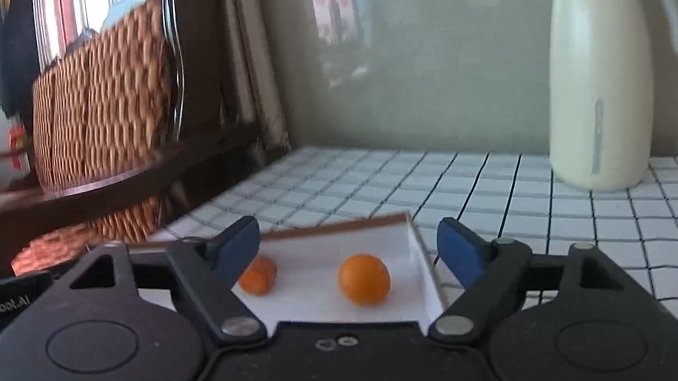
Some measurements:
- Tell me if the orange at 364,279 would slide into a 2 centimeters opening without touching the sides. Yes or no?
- no
